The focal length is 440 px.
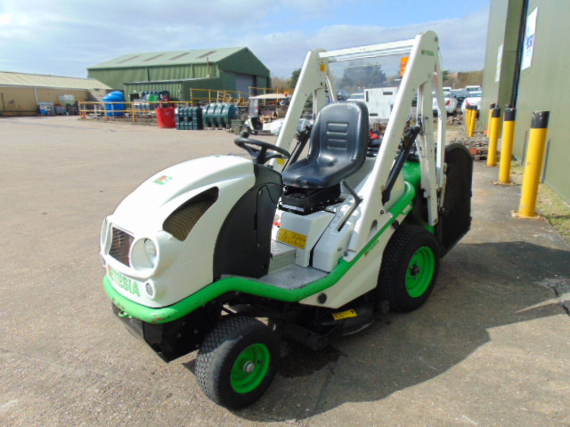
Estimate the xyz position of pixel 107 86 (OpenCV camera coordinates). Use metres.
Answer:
(-19.97, -14.31, 49.56)

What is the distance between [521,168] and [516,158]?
1220 millimetres

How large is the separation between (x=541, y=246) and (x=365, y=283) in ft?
8.61

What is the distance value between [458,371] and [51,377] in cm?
258

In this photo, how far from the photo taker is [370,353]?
299 cm

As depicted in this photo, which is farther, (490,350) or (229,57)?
(229,57)

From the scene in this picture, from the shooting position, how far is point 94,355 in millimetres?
3031

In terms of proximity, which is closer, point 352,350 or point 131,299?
point 131,299

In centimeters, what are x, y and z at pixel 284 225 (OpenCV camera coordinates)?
(0, 9, 322)

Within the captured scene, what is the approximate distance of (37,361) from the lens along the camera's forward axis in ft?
9.73

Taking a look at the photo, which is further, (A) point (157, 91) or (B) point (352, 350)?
(A) point (157, 91)

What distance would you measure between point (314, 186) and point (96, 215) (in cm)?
431

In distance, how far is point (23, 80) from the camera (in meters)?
44.7

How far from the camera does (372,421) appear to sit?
2371 millimetres

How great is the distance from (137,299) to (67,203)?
535cm

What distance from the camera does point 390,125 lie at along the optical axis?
3.10m

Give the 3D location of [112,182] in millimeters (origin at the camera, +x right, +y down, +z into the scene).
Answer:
(-3394, -612, 8672)

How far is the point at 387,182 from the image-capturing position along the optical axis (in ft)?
10.5

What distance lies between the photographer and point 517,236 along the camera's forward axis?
5016mm

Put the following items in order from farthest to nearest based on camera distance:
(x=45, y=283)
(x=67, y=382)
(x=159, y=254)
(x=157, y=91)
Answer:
1. (x=157, y=91)
2. (x=45, y=283)
3. (x=67, y=382)
4. (x=159, y=254)

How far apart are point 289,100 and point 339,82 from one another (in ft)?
7.77

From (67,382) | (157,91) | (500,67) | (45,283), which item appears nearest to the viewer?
(67,382)

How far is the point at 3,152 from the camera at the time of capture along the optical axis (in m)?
13.0
